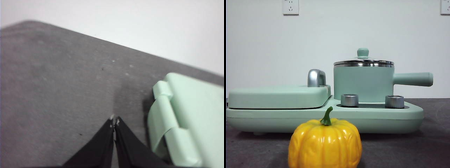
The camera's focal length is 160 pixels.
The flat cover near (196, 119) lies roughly 14.7 centimetres from the fingertips.
